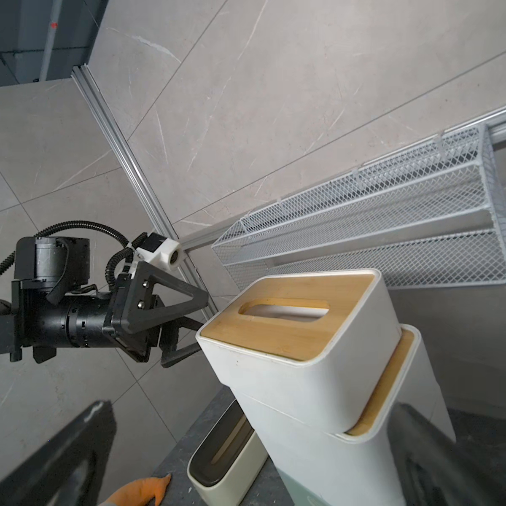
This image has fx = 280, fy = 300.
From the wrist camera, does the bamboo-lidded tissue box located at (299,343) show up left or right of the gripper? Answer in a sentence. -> To grasp the bamboo-lidded tissue box located at (299,343), the jaws have to slide right.
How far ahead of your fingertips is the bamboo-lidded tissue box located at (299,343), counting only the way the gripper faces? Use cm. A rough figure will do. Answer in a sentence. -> Looking down the gripper's axis, the fingertips are behind the bamboo-lidded tissue box located at (299,343) by 10 cm.
